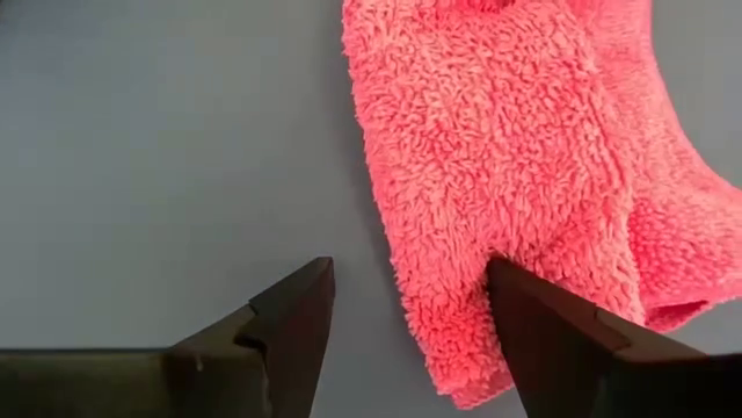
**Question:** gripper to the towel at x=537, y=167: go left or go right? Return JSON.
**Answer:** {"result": "right"}

